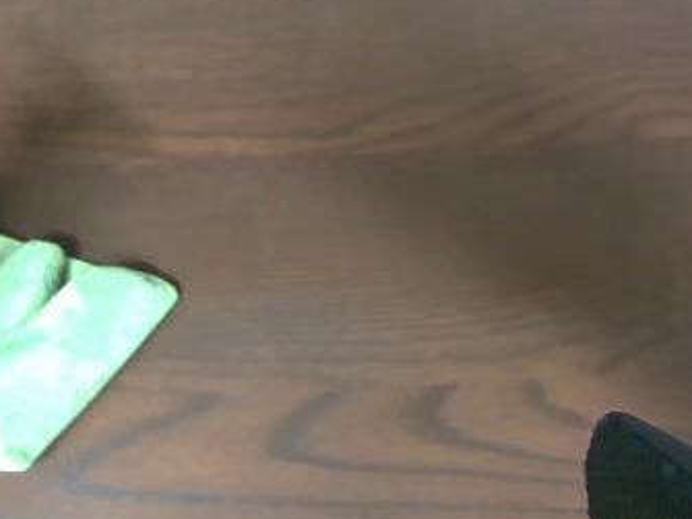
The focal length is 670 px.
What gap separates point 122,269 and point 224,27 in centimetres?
23.8

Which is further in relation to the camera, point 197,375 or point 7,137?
point 7,137

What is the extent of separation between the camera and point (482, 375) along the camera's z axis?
1.546ft

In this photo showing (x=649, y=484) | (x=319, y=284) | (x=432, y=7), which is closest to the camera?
(x=649, y=484)

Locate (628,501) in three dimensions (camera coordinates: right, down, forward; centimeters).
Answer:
(3.4, 3.0, 9.0)

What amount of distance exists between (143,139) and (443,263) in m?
0.246

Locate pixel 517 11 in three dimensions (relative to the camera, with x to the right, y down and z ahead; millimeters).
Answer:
(145, -213, 589)

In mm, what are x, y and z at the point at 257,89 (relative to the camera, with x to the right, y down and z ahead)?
(-73, -138, 534)

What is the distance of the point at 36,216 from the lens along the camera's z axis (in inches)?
18.66

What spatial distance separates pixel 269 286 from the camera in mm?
476

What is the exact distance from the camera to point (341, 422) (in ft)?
1.471

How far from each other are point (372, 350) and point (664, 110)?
1.022ft

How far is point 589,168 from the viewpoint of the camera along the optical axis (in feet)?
1.769

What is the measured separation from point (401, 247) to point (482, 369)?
0.328ft

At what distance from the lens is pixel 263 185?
0.503 metres

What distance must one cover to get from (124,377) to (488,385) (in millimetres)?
244

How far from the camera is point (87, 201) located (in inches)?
19.00

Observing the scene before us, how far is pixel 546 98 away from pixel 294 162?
0.695 ft

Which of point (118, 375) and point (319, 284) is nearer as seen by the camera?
point (118, 375)

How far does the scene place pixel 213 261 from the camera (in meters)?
0.477

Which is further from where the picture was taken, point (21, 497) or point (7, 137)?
point (7, 137)

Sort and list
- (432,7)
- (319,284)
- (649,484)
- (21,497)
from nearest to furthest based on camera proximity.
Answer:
(649,484), (21,497), (319,284), (432,7)

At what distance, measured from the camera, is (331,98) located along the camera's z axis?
53.7 cm
